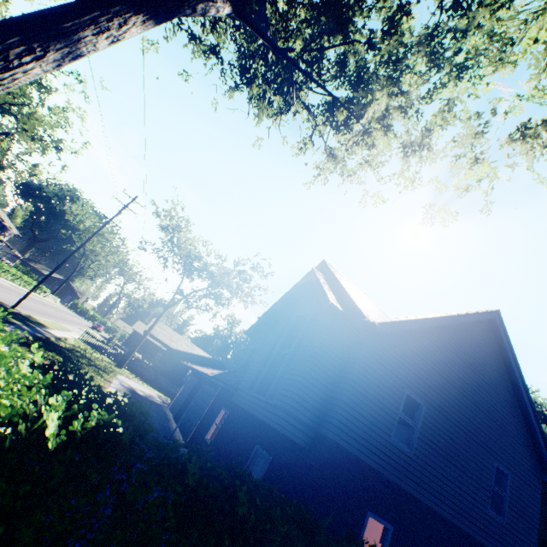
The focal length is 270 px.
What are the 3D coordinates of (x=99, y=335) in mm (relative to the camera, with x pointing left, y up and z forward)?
(33367, -11887, 52469)

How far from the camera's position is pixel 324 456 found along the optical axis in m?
7.14

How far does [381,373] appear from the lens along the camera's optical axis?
855 cm

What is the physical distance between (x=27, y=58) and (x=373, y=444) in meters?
10.3

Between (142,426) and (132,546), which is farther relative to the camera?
(142,426)

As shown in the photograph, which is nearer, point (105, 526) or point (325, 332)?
point (105, 526)

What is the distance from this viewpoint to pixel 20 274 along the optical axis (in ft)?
144

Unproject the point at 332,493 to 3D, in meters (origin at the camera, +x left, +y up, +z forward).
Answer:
(-1.50, -5.65, 7.02)

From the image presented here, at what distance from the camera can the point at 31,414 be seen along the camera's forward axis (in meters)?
2.47

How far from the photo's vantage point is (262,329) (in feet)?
55.5

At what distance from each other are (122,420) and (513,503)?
1420 cm

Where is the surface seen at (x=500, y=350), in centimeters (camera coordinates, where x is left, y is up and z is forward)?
(-954, -325, 1150)

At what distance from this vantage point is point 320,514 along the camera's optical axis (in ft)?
22.2

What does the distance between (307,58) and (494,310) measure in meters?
12.5

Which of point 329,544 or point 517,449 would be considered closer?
point 329,544

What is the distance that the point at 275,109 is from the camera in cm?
1470

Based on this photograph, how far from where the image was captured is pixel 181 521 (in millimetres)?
2811

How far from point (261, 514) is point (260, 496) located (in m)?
0.64

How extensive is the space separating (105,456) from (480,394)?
12658 mm

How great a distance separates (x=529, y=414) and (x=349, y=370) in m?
8.70

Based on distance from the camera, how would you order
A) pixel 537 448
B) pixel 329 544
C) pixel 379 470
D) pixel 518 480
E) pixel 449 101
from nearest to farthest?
pixel 329 544 → pixel 449 101 → pixel 379 470 → pixel 518 480 → pixel 537 448

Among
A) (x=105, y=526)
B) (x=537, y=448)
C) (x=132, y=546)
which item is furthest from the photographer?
(x=537, y=448)

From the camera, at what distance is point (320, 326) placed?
9.02 metres
